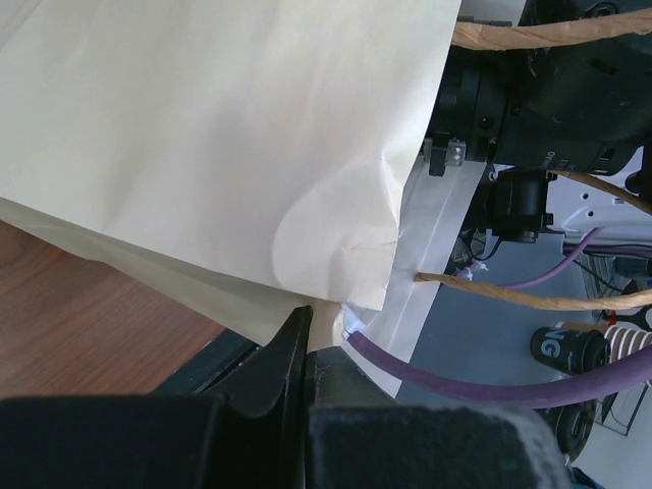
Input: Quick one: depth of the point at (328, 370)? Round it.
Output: Close to 3 inches.
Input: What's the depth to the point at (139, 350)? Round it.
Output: The depth is 13 inches.
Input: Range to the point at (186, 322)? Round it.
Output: Maybe 14 inches.
